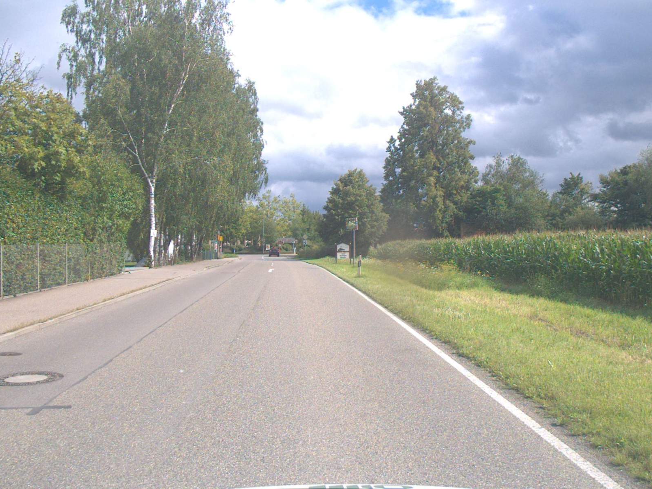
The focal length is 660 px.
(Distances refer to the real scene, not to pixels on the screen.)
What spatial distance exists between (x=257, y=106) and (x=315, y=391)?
202 ft

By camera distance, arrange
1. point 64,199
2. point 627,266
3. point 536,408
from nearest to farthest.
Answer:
point 536,408 → point 627,266 → point 64,199

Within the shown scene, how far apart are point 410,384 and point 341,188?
234 feet

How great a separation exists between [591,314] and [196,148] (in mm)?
27758

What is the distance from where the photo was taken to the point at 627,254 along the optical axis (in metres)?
17.7

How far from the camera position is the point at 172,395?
647 cm

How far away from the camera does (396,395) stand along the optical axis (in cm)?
661

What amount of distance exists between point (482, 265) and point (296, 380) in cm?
2447

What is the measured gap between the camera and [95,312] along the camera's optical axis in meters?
14.0

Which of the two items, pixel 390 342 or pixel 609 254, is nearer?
pixel 390 342

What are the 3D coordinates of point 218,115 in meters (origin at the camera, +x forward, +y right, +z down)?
(38.16, -6.26, -7.11)

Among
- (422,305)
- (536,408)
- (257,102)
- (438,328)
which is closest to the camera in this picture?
(536,408)

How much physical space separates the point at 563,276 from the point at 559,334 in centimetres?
1192

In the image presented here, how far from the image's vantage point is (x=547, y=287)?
20.9 metres

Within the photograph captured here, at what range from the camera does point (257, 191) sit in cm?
5877

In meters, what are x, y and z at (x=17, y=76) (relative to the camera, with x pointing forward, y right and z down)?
(20.47, -9.61, -4.98)

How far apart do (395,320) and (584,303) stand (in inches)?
292

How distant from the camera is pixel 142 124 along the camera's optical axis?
37.0 metres

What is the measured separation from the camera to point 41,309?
532 inches

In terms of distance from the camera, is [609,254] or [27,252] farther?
[609,254]

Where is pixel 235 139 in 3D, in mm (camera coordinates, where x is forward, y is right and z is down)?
(41535, -5719, -6356)

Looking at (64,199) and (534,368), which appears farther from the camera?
(64,199)

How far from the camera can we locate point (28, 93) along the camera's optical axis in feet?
61.8
